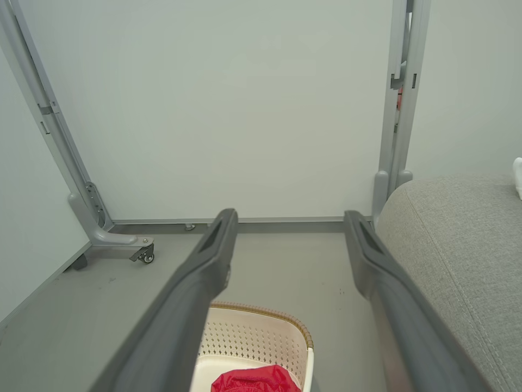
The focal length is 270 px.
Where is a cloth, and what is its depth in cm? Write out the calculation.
Pixel: (267, 379)
Edges: (218, 378), (291, 378)
Size in pixels = 291 - 218 = 73 px
True size: about 12.5 cm
Depth = focal length * true size / size in pixels = 270 * 12.5 / 73 = 46.2 cm
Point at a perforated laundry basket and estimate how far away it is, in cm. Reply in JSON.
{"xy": [255, 336], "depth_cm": 50.9}
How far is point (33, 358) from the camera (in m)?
0.59
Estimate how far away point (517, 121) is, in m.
0.67
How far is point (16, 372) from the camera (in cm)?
56.4
